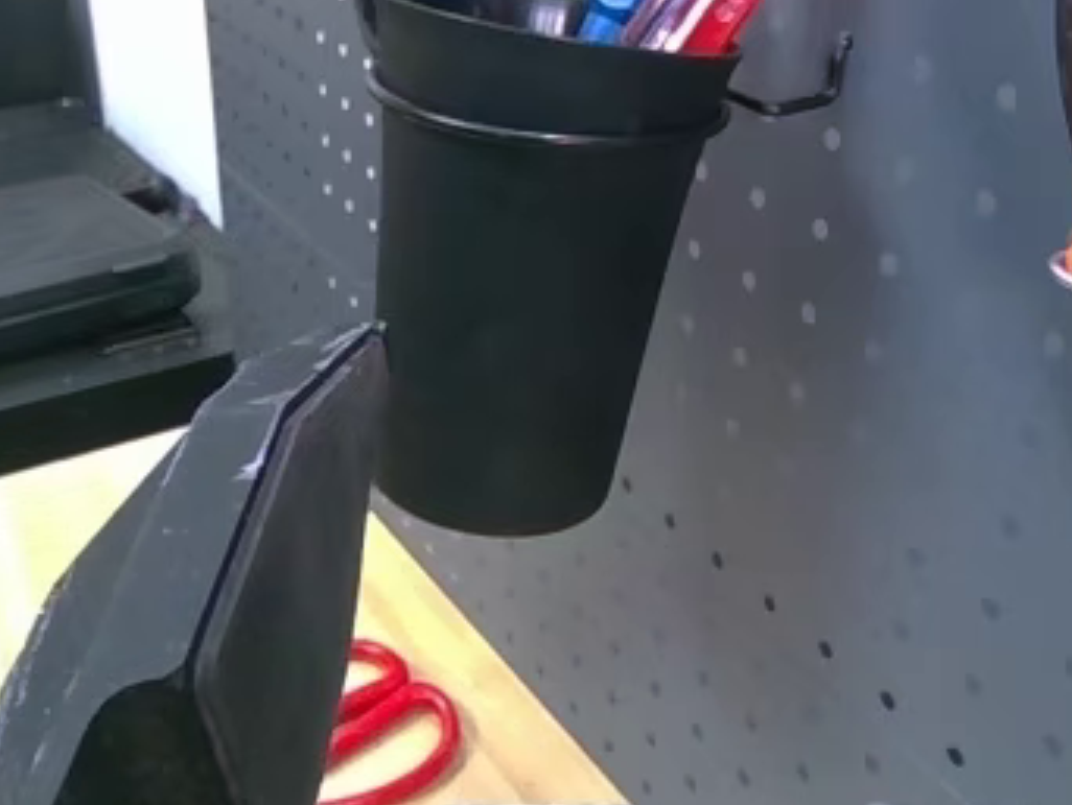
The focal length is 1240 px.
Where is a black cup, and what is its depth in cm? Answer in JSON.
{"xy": [543, 155], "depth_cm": 25.7}
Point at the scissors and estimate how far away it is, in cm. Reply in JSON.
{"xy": [396, 696], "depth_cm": 49.8}
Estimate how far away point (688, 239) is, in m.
0.362
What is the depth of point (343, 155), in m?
0.551
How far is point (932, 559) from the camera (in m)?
0.306
